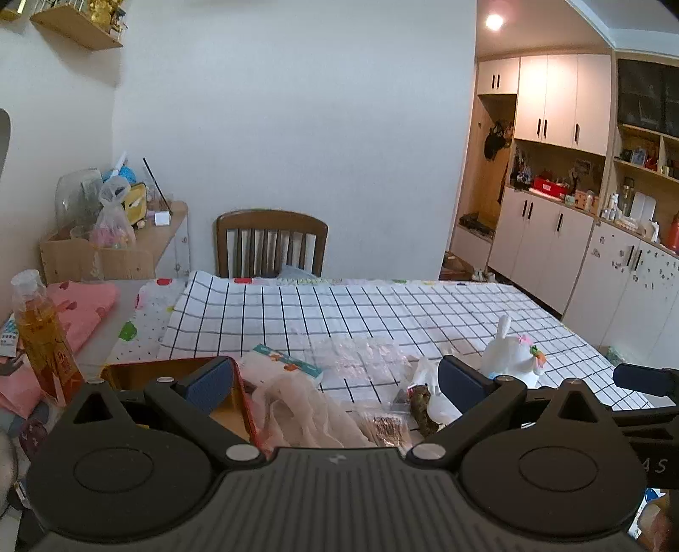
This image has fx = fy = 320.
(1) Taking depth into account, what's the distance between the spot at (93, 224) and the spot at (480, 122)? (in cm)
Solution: Just about 344.6 cm.
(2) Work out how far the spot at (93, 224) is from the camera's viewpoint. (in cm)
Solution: I'd estimate 62.0 cm.
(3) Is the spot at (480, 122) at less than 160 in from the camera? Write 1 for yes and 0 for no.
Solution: 1
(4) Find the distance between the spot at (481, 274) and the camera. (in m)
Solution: The depth is 2.800 m.
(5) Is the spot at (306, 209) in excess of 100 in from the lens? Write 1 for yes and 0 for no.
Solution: 0
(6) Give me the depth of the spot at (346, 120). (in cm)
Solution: Its depth is about 121.4 cm.
